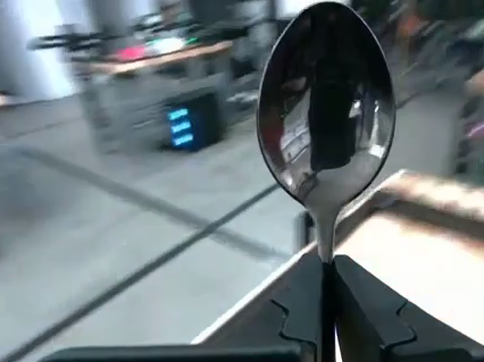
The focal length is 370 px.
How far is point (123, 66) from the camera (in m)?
2.88
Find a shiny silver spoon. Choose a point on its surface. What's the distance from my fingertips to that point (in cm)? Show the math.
Where the fingertips would meet: pixel (327, 272), depth ≈ 11.0 cm
Shiny silver spoon: pixel (326, 109), depth ≈ 10.3 cm
Forward = object depth − fingertip depth = 10.3 − 11.0 = -0.7 cm
Right of the fingertips ≈ -0.1 cm
Down from the fingertips ≈ -4.7 cm
Distance = √(forward² + right² + down²) = √((-0.7)² + (-0.1)² + (-4.7)²) = 4.8 cm
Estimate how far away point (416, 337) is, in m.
0.06
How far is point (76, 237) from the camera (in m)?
2.33
